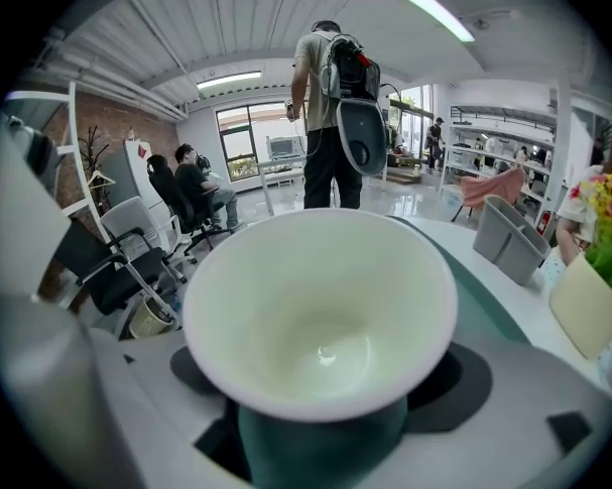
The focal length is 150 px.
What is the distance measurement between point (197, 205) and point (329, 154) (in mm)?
1423

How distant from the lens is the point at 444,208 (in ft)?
5.78

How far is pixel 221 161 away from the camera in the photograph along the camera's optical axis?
3779 mm

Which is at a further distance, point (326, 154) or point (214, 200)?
point (214, 200)

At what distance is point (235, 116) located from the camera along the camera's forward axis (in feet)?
10.97

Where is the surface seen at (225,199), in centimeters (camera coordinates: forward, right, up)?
(170.6, -97.6, 54.6)

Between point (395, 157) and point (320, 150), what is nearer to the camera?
point (320, 150)

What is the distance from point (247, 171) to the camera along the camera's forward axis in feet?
13.98

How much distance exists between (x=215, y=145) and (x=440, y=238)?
509.9 centimetres

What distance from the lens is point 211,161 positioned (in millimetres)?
3648

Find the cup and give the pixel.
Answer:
(321, 312)

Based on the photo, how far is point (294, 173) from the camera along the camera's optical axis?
2.00 metres

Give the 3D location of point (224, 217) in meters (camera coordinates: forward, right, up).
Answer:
(2.163, -1.236, 0.411)

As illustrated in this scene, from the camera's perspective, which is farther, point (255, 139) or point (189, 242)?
point (255, 139)

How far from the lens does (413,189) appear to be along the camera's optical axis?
2.65 m

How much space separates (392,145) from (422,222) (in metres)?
5.78

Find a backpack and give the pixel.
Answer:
[338,101]

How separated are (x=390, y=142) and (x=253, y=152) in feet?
14.47

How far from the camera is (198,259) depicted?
154.4cm
